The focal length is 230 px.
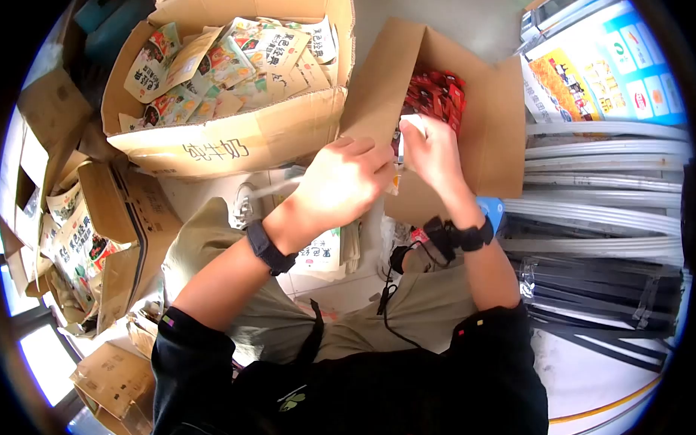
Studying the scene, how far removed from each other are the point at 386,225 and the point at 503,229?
65.1 cm

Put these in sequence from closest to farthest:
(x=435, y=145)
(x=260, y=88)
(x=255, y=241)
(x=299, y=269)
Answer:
(x=255, y=241) → (x=435, y=145) → (x=260, y=88) → (x=299, y=269)

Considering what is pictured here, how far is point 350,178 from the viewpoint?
8.61 inches

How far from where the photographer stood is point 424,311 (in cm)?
41.9

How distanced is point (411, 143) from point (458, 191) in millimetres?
88

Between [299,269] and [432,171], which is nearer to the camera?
[432,171]

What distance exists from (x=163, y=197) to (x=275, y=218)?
72.1 centimetres

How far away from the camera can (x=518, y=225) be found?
3.040 feet

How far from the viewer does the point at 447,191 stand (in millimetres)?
269

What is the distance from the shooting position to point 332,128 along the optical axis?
19.12 inches

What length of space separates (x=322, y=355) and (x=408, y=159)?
39.1cm

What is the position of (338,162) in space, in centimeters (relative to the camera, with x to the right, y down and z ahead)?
(-0.9, -5.4, 22.3)

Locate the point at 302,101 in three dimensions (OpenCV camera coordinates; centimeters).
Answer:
(-7.6, -19.3, 34.2)

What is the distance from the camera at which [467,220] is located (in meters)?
0.270

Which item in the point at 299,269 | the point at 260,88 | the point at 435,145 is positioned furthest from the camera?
the point at 299,269

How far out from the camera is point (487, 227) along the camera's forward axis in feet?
0.892

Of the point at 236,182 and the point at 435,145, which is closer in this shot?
the point at 435,145

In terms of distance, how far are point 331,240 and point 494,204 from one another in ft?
2.090

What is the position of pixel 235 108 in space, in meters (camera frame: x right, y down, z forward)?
(-0.298, -0.287, 0.506)

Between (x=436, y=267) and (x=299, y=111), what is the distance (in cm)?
39.5

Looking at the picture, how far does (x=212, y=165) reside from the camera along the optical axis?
0.469 m

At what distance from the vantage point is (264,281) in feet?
0.772
